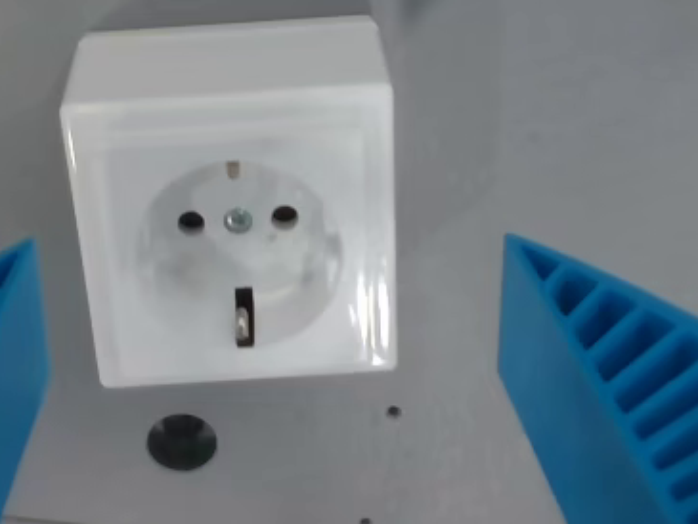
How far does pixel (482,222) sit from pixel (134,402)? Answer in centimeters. about 9.8cm
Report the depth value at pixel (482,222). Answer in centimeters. about 27.5cm
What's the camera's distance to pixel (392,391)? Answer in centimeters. about 29.6cm
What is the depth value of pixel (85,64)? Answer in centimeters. about 22.8cm
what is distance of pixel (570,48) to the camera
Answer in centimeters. about 25.7cm
